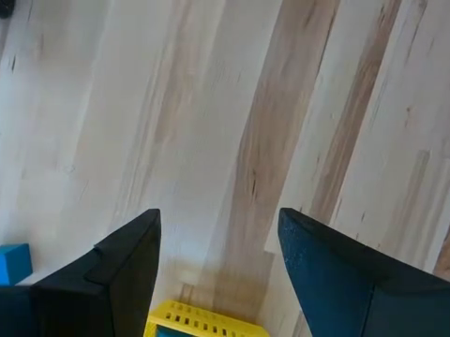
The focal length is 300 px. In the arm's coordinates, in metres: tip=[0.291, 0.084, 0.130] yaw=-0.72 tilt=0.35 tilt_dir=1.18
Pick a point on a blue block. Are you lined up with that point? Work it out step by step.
Blue block: at (3, 265)
Spot straight below the gripper: (229, 190)
Error right in the picture ≈ -0.185 m
Error up in the picture ≈ -0.059 m
Picture right, in the arm's axes = (cos(yaw), sin(yaw)) = (cos(-0.72), sin(-0.72)) = (0.752, -0.659)
Picture up, in the arm's axes = (-sin(yaw), cos(yaw)) = (0.659, 0.752)
Move = error right × picture right + error up × picture up = -0.185 × (0.752, -0.659) + (-0.059) × (0.659, 0.752) = (-0.178, 0.078) m
New position = tip + move = (0.291, 0.084) + (-0.178, 0.078) = (0.113, 0.162) m
Distance to move = √((-0.178)² + 0.078²) = 0.194 m
Lined up (within 0.02 m)? 0.194 ≥ 0.02, so no
